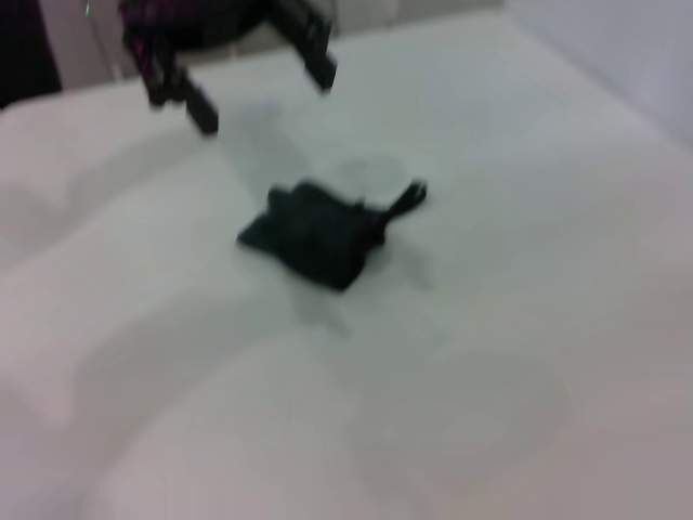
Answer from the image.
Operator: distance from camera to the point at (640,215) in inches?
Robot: 19.9
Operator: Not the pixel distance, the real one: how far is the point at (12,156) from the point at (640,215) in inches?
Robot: 21.4
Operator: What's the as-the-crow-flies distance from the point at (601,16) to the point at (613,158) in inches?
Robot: 6.1
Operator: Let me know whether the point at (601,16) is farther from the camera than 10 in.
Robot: Yes.
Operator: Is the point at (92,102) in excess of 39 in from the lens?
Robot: No.
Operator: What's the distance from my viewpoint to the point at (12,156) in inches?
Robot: 23.9
